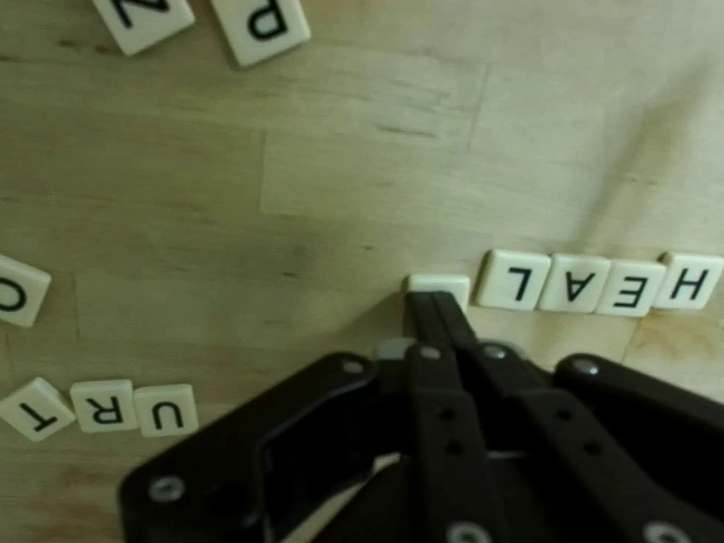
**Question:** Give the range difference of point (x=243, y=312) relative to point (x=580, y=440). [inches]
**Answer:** around 3.0 inches

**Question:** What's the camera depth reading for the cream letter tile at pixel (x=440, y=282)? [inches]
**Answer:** around 6.8 inches

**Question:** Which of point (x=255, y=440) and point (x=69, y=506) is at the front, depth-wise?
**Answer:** point (x=255, y=440)

